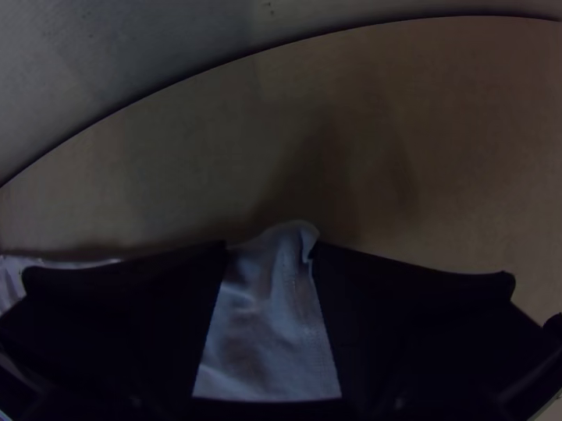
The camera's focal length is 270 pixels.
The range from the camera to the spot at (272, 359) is 11.4 centimetres.
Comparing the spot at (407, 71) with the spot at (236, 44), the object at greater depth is the spot at (236, 44).
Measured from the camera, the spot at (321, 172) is 11.7 centimetres away.
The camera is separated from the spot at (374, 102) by 11.3 centimetres.
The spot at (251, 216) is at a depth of 12.2 centimetres.
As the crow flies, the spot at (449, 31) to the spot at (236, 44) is 12.7 centimetres.
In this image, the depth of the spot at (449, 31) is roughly 10.5 centimetres.
